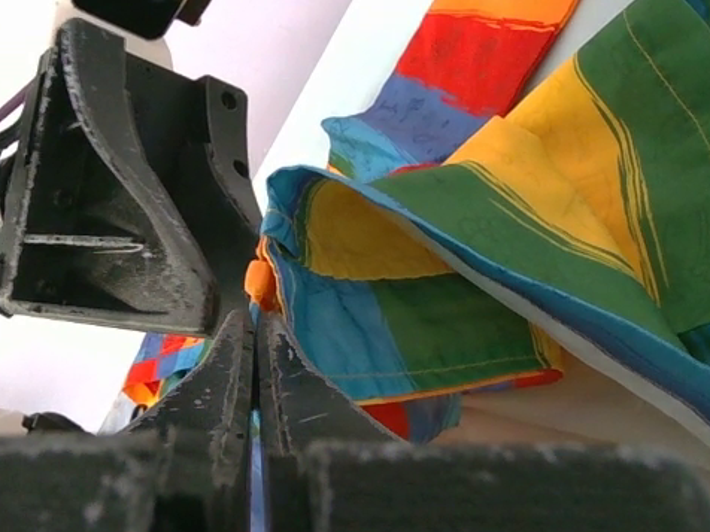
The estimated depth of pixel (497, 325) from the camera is 8.5 inches.
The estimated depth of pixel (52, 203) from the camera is 7.6 inches.
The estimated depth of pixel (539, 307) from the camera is 7.0 inches.
